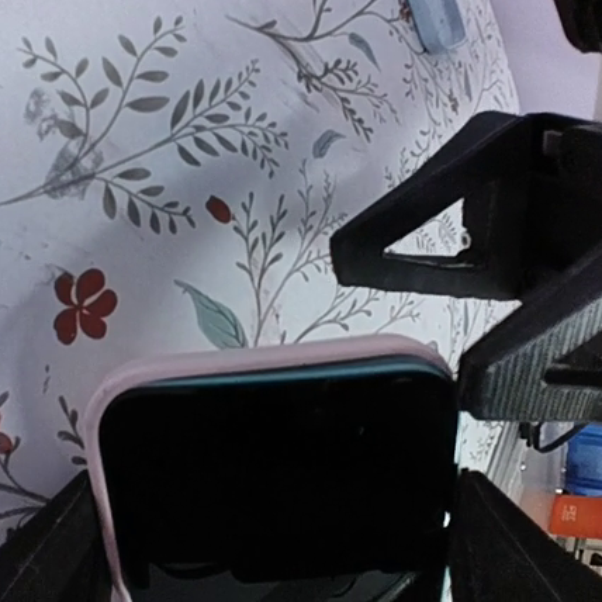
> What's the planar correction from the current tool axis to the phone seen at (280, 462)? Use cm.
0.0 centimeters right and 1.6 centimeters up
